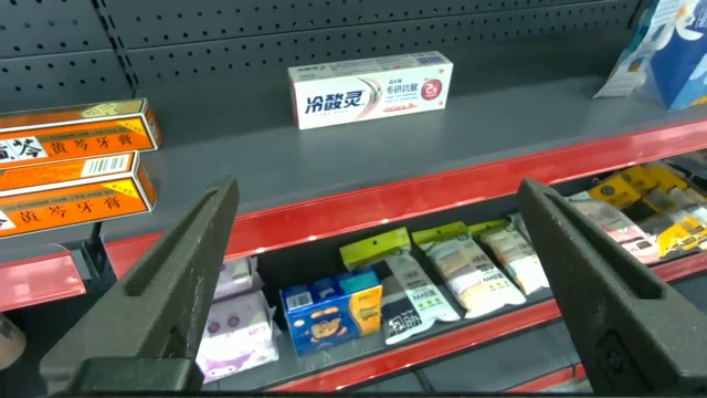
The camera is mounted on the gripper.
How far away does the white toothpaste box sit from the point where this was shot, in meters?
Answer: 0.416 m
Give your best guess for how wide the white toothpaste box is. Answer in meters.
Answer: 0.070 m
Give an estimate of the overall length of the white toothpaste box. Answer in meters.
Answer: 0.193 m
